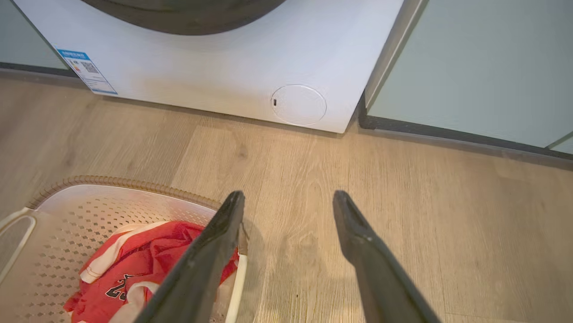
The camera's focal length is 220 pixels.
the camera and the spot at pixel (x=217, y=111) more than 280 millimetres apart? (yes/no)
Yes
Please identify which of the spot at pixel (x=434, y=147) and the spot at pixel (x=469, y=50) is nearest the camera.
The spot at pixel (x=469, y=50).
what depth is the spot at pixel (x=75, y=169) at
455 millimetres.
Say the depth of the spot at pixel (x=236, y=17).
263 millimetres or so.
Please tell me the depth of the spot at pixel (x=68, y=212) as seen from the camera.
That's 298 millimetres.
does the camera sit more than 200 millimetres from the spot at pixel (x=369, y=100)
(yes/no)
Yes
